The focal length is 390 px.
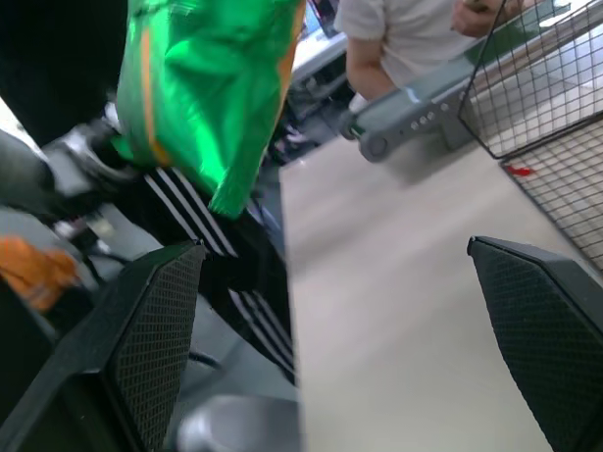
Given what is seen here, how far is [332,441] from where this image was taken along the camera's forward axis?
264 millimetres

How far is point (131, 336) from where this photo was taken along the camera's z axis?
6.2 centimetres

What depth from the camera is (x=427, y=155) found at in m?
0.487

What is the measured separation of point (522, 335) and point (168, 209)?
0.838 m

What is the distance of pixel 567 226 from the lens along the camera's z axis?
0.299 meters

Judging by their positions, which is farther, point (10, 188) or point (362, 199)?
point (362, 199)

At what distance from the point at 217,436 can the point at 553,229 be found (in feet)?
1.185

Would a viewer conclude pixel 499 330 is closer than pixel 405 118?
Yes

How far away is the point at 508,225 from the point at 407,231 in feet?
0.313

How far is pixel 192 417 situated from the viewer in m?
0.398

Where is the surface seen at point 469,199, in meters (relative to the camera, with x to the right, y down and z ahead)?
(0.167, -0.026, 0.384)

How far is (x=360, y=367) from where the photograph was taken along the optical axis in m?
0.300

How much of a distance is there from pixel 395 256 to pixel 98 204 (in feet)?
0.987

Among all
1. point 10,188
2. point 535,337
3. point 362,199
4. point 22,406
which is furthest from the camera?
point 362,199

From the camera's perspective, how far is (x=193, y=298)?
93 millimetres

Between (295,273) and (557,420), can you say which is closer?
(557,420)

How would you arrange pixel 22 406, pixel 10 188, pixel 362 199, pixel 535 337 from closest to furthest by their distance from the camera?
pixel 22 406 → pixel 535 337 → pixel 10 188 → pixel 362 199

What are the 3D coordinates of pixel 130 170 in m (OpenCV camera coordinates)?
(-0.167, -0.055, 0.380)

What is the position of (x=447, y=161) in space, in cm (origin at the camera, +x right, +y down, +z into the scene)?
(17.2, -7.6, 45.5)

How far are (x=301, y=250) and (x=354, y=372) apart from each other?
19.7cm

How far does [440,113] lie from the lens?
1.441 ft

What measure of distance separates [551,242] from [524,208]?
2.02 inches

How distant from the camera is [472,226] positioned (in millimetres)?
353
